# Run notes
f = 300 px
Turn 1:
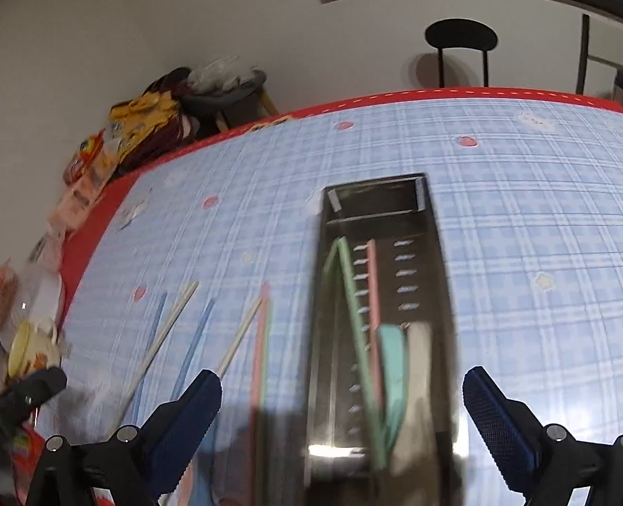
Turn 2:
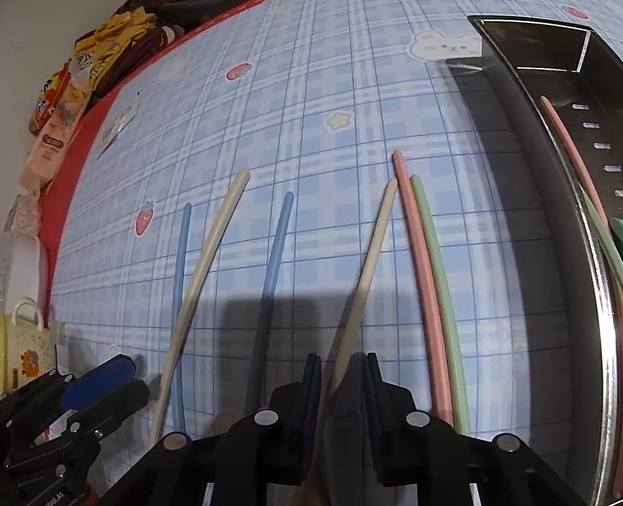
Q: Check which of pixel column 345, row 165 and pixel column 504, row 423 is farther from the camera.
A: pixel column 345, row 165
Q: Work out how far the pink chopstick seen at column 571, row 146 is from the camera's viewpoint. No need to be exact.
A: 11 cm
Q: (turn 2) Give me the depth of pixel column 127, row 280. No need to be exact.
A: 22 cm
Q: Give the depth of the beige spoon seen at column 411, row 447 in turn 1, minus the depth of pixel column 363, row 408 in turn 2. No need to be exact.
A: 2 cm
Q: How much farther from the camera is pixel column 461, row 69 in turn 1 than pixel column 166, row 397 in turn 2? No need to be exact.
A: 76 cm
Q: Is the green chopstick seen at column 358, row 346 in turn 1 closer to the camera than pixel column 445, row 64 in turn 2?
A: nope
